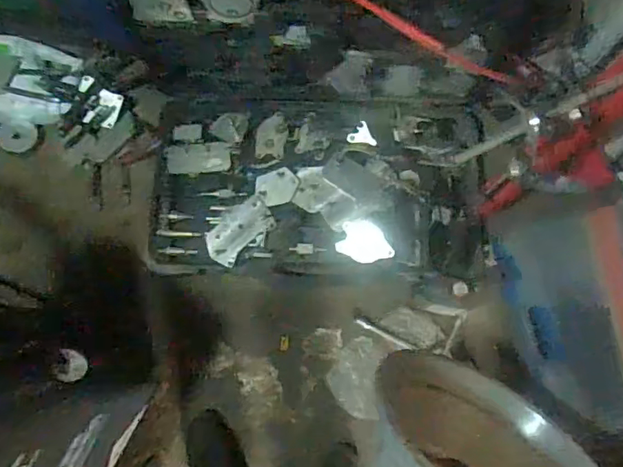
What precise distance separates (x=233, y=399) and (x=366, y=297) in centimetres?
39.8

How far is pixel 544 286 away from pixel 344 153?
551mm

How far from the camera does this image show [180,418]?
4.251ft

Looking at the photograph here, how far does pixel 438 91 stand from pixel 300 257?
521 mm

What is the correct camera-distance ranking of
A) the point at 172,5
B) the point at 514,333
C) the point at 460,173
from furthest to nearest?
1. the point at 460,173
2. the point at 514,333
3. the point at 172,5

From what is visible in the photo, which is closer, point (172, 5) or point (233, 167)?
point (172, 5)

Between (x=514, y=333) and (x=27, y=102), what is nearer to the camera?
(x=514, y=333)

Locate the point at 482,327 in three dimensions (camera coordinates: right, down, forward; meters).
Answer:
(0.410, 0.225, 1.287)

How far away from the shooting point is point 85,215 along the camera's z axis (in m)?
1.392

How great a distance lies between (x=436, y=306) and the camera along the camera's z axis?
131.2cm

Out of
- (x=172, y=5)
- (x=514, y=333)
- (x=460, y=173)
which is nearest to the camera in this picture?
(x=172, y=5)

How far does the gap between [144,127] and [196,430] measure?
0.746 metres

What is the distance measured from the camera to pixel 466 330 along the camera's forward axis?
130.4cm

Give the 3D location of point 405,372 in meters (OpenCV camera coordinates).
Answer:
(0.181, 0.267, 1.037)

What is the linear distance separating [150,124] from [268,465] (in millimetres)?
868

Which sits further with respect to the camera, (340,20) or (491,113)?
(491,113)

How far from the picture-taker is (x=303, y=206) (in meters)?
1.294

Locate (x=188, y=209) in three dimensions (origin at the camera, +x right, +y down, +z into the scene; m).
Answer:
(-0.297, -0.058, 1.327)

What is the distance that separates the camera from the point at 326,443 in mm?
1278

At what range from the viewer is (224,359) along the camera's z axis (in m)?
1.316

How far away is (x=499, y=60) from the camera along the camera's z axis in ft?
3.883

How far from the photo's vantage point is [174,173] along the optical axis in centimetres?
134.1

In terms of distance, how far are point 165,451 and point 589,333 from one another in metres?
0.988
